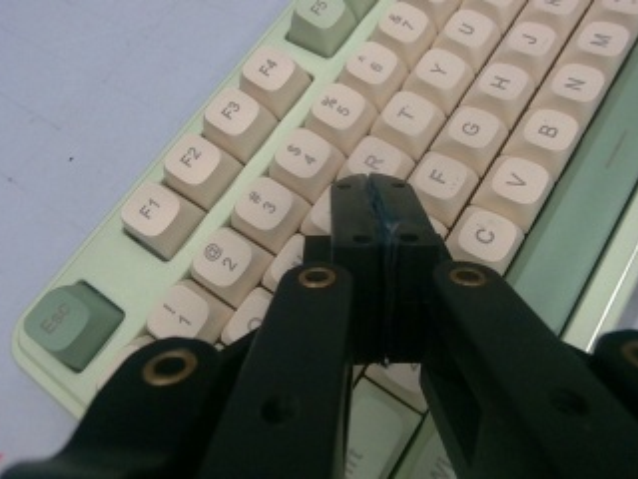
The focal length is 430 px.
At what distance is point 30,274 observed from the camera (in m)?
0.175

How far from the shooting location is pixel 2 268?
0.179 meters

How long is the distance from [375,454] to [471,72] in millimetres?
114

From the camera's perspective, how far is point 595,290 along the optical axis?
0.108 m

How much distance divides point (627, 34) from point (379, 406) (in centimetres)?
13.1

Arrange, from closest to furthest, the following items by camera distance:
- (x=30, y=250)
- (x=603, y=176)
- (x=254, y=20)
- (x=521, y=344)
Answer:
(x=521, y=344) → (x=603, y=176) → (x=30, y=250) → (x=254, y=20)

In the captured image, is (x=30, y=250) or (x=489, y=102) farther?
(x=30, y=250)

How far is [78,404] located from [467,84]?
147mm

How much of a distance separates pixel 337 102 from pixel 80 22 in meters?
0.176

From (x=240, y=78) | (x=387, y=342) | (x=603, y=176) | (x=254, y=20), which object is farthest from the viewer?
(x=254, y=20)

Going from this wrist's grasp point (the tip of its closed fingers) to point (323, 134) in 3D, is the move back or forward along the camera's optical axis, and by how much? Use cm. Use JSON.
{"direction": "forward", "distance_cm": 2.4}

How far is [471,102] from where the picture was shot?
0.129m

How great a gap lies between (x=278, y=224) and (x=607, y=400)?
88 mm

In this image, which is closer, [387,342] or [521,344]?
[521,344]

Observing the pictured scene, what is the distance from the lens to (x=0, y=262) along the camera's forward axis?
0.180 metres

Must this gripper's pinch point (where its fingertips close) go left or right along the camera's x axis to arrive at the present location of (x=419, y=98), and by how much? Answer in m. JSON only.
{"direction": "right", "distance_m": 0.019}

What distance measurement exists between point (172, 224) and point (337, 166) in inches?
1.99

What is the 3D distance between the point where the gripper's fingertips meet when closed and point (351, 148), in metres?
0.034

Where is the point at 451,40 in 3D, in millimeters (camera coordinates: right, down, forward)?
(43, -64, 136)

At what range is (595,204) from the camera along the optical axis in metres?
0.110

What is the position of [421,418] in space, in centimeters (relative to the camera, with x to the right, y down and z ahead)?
(2.5, 4.3, 10.3)

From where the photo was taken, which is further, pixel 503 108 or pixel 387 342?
pixel 503 108

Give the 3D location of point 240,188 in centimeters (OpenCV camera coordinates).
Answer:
(-2.4, -1.6, 13.4)

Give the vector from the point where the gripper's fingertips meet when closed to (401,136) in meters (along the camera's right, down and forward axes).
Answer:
(0.013, -0.026, 0.020)

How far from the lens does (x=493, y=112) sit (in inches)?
5.01

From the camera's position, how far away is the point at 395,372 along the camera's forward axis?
10.4cm

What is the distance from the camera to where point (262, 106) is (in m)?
0.137
